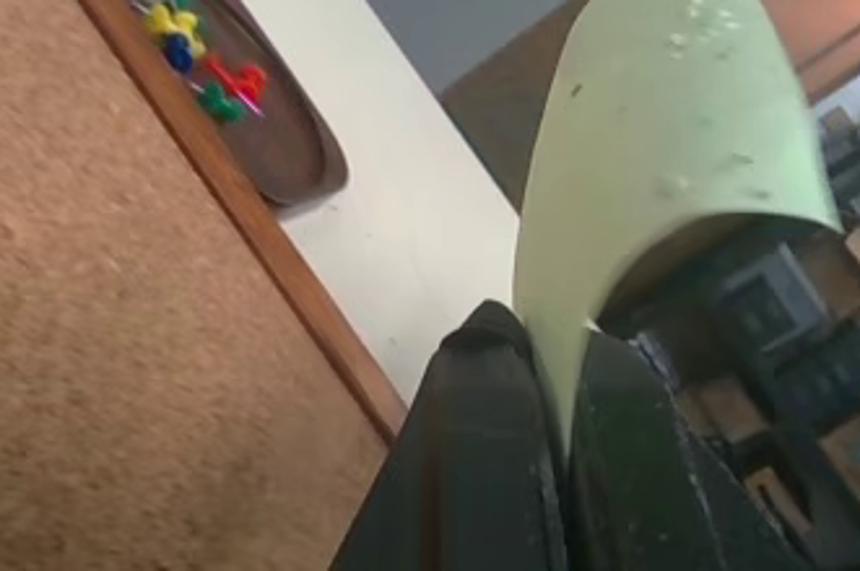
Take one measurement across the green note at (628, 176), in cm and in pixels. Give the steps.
Actual size ≈ 2.9 cm
Edges: (514, 263), (785, 57)
Size in the image = √((785 − 514)² + (263 − 57)²) = 340 px
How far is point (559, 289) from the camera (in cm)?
8.3
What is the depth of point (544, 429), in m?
0.077
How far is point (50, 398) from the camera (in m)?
0.153
